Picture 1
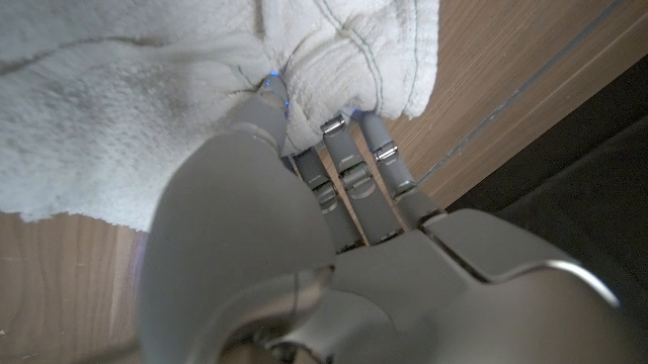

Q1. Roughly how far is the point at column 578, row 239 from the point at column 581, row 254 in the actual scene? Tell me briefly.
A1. roughly 1.0 in

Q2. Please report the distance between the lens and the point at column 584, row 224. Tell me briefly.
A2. Looks like 15.6 in.

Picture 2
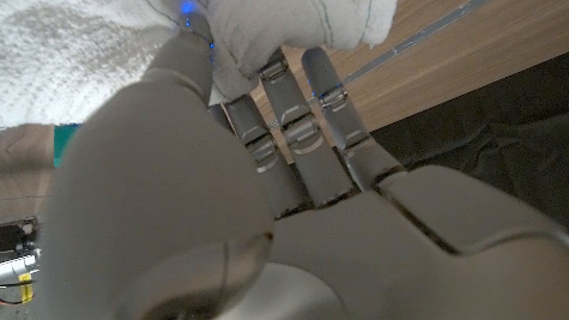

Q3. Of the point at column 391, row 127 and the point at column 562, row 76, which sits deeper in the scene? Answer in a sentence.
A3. The farther one is the point at column 391, row 127.

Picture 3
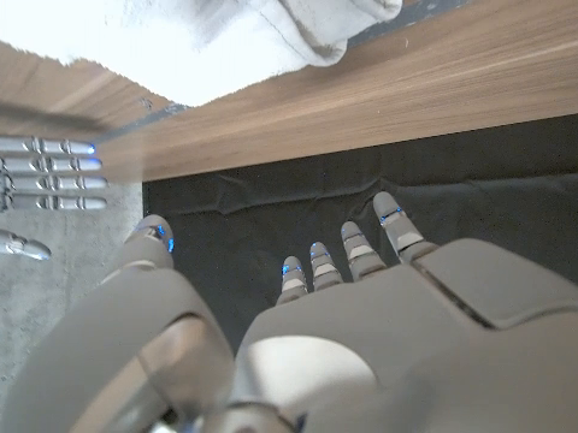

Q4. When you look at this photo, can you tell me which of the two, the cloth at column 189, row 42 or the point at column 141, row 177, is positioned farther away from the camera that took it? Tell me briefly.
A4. The point at column 141, row 177, I'd say.

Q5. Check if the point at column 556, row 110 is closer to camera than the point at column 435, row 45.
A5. no

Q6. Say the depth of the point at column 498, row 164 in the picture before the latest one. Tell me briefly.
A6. Estimated at 16.9 in.

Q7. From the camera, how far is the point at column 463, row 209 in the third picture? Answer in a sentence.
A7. I'd estimate 14.9 in.

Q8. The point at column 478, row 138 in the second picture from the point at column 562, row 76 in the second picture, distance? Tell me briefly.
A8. About 4.4 in apart.

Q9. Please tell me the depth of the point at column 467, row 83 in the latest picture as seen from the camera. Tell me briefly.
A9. 10.6 in.

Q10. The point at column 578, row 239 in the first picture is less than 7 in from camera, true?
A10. no

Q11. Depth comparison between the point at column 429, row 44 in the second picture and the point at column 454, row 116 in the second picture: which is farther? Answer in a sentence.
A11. The point at column 454, row 116 in the second picture is more distant.

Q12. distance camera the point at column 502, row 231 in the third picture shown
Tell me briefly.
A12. Depth: 13.8 in.

